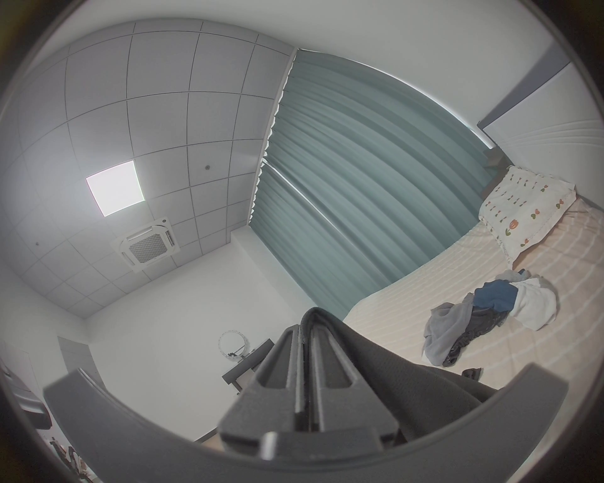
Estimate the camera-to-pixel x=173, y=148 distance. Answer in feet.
roughly 4.4 ft
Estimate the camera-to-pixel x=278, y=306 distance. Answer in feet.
roughly 10.3 ft
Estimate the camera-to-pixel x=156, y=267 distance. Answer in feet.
roughly 7.8 ft
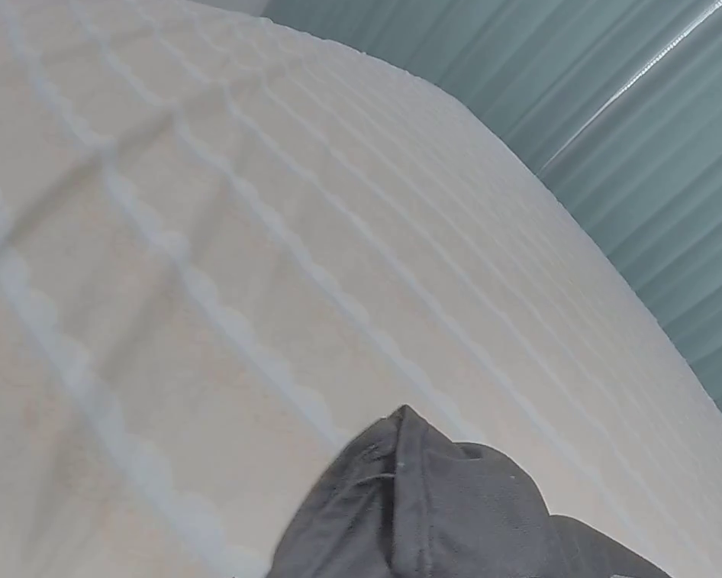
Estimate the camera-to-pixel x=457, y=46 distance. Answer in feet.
roughly 5.0 ft
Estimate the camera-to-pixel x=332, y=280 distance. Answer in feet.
roughly 0.9 ft
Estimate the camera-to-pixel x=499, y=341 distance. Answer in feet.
roughly 1.1 ft
